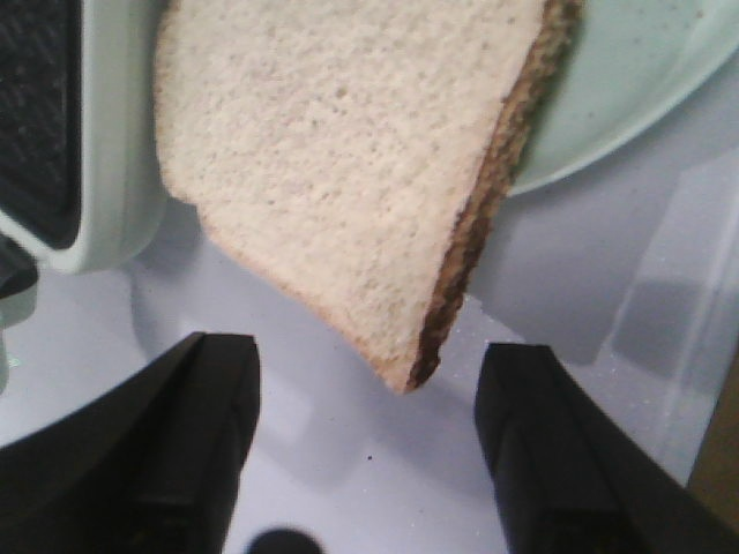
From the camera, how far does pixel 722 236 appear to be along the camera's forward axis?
132 millimetres

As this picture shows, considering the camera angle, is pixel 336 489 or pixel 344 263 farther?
pixel 336 489

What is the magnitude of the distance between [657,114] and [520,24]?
34 mm

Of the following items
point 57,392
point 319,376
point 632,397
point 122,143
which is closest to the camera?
point 632,397

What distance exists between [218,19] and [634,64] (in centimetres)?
12.3

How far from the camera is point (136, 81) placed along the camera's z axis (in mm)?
204

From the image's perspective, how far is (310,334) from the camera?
227 mm

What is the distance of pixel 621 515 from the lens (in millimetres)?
70

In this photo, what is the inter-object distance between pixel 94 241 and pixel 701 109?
19.9 centimetres

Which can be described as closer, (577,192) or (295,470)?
(577,192)

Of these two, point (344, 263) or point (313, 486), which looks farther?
point (313, 486)

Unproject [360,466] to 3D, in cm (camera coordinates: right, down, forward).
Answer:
(-0.4, 8.3, 21.9)

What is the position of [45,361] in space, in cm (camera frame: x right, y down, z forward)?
(-23.6, 8.0, 41.5)

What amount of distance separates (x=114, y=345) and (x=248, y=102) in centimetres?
22.3

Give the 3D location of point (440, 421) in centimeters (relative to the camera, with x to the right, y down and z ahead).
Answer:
(2.4, 5.7, 19.1)

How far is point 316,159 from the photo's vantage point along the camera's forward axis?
15.9 centimetres

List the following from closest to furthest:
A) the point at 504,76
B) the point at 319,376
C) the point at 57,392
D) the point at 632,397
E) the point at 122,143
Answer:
the point at 504,76 < the point at 632,397 < the point at 122,143 < the point at 319,376 < the point at 57,392

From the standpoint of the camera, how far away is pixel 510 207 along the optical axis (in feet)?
0.54

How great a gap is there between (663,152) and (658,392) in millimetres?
61

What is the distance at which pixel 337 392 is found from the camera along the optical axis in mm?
221

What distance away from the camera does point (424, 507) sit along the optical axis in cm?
20.1

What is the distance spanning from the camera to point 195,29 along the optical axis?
18.8 centimetres

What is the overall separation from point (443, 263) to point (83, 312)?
30.3 cm
